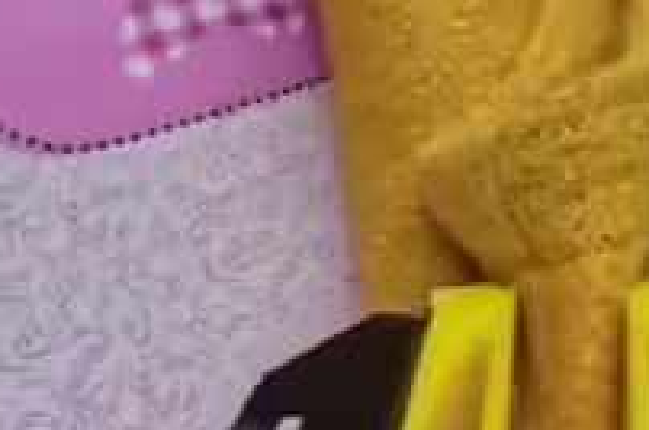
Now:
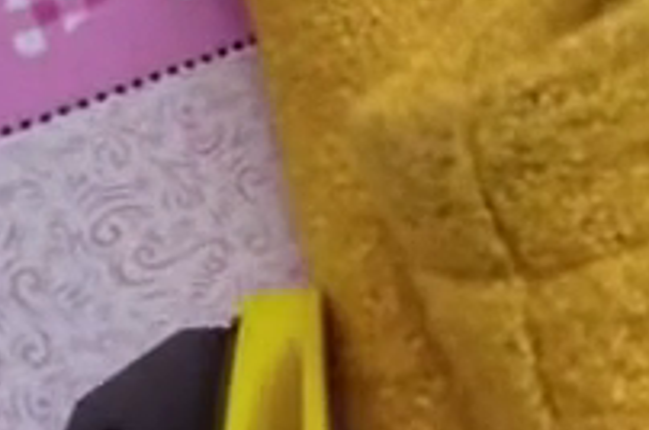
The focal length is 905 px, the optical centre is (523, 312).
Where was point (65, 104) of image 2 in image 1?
[169, 122]
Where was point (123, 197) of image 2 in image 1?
[214, 205]
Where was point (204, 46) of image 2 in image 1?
[285, 81]
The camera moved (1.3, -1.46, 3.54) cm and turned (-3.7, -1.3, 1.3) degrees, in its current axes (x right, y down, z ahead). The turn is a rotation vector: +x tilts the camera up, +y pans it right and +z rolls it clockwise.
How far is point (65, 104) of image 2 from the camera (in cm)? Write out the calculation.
Same point in image 1: (169, 122)
Lens distortion: too large to triangulate
Depth by eye ≈ 17.6 cm
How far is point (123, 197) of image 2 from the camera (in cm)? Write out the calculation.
Same point in image 1: (214, 205)
Lens distortion: too large to triangulate
Depth by eye ≈ 18.3 cm
